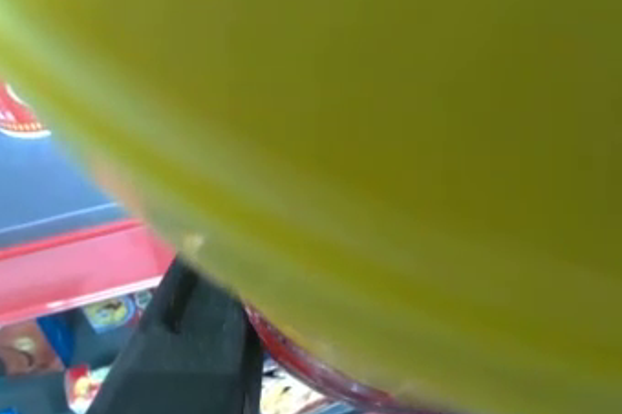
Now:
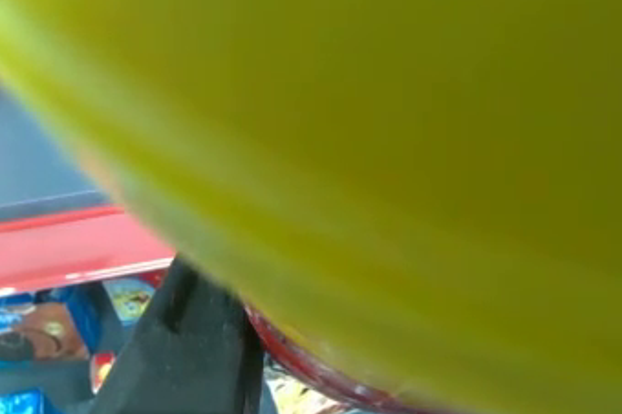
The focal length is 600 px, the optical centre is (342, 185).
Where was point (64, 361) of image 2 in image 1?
[38, 375]
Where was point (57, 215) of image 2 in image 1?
[5, 249]
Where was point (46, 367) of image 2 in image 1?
[19, 383]
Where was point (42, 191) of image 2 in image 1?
out of view
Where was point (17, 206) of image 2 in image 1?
out of view
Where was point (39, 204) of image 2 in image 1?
out of view
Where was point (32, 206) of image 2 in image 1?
out of view
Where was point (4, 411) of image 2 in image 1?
out of view
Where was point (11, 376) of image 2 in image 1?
out of view
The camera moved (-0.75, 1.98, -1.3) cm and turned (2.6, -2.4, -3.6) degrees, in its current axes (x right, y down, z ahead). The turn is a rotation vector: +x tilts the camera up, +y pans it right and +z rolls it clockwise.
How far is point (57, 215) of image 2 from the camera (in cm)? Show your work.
Match in image 1: (5, 249)
Lens distortion: small
Without the rotation = (5, 249) rotated by (-2.6, 2.4, 3.6) degrees = (32, 255)
Disparity in y = 255 − 215 = 40 px
Pixels from centre = 255 − 185 = 70 px
Depth = (focal length × move down − pixels from centre × move ahead) ÷ disparity = (600 × 1.98 − 70 × (-1.3)) ÷ 40 = (1188 − (-91)) ÷ 40 = 1279 ÷ 40 = 32.0 cm
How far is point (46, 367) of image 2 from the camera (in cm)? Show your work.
Match in image 1: (19, 383)
Lens distortion: small
Without the rotation = (19, 383) rotated by (-2.6, 2.4, 3.6) degrees = (34, 389)
Disparity in y = 389 − 367 = 22 px
Pixels from centre = 389 − 185 = 204 px
Depth = (focal length × move down − pixels from centre × move ahead) ÷ disparity = (600 × 1.98 − 204 × (-1.3)) ÷ 22 = (1188 − (-265.2)) ÷ 22 = 1453.2 ÷ 22 = 66.1 cm
